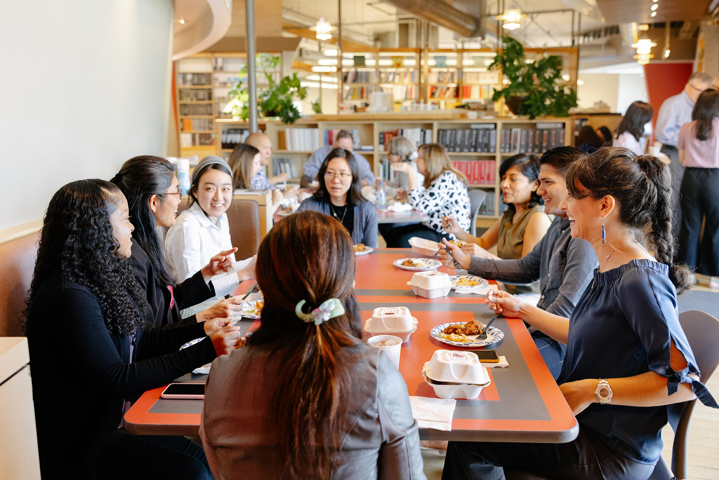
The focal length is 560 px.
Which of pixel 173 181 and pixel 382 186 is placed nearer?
pixel 173 181

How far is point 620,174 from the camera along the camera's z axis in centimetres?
151

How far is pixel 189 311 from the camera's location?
3.06 m

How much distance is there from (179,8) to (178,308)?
10.1 feet

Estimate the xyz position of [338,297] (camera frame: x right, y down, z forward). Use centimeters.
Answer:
(-4, 10, 99)

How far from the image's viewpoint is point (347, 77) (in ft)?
39.0

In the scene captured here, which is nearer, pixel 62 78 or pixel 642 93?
pixel 62 78

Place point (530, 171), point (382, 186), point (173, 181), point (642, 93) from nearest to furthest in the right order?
1. point (173, 181)
2. point (530, 171)
3. point (382, 186)
4. point (642, 93)

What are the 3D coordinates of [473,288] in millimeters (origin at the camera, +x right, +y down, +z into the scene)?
(475, 201, 2305)

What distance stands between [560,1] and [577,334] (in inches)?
375

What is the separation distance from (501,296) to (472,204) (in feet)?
10.5

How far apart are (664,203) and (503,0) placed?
9.68 metres

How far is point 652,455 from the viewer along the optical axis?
56.6 inches

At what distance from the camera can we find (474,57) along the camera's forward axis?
12594 mm

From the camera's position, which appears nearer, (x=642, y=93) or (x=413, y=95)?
(x=413, y=95)

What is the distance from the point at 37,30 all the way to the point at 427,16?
7493 mm

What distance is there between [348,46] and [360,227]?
1087 centimetres

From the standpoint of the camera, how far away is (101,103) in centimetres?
288

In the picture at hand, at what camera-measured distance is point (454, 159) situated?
7742 millimetres

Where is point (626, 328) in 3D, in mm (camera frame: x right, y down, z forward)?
(690, 229, 1437)

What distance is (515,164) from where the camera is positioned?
9.80 feet

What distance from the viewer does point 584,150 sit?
241 cm

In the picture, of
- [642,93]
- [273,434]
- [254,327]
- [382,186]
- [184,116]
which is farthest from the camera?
[642,93]
